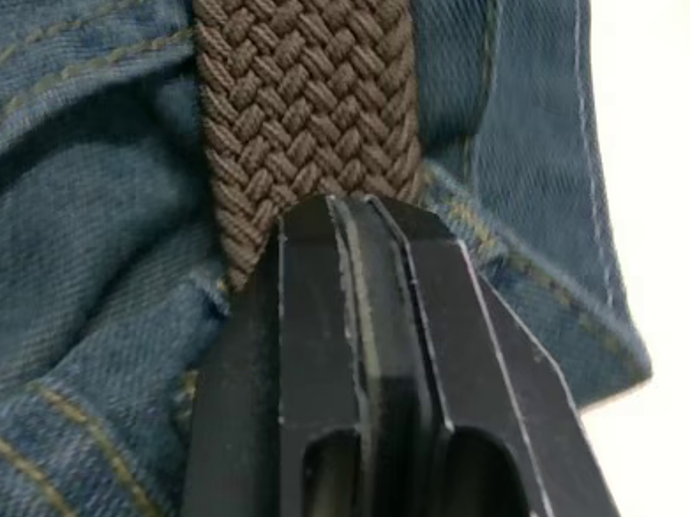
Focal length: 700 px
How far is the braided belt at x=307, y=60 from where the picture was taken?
88 mm.
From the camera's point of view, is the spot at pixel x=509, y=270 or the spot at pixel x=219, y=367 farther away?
The spot at pixel x=509, y=270.
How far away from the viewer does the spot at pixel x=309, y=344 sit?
62 mm.
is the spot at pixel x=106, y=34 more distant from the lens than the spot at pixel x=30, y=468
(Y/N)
Y.
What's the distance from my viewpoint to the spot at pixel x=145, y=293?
91 mm.
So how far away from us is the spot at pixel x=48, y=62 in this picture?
87 mm.
